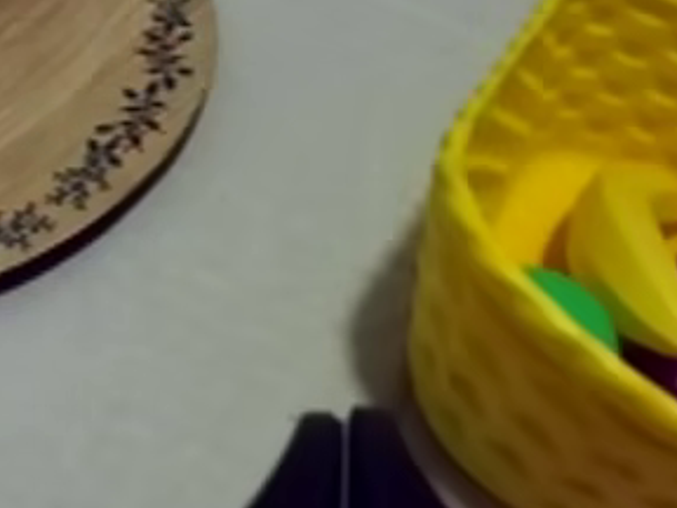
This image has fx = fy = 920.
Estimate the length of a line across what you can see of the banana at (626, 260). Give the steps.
Actual span: about 3.9 cm
Edges: (569, 269), (676, 253)
Span in pixels = sqrt((676 - 569)^2 + (269 - 253)^2) = 108 px
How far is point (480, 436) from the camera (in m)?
0.27
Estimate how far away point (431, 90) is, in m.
0.42
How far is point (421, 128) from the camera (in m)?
0.40
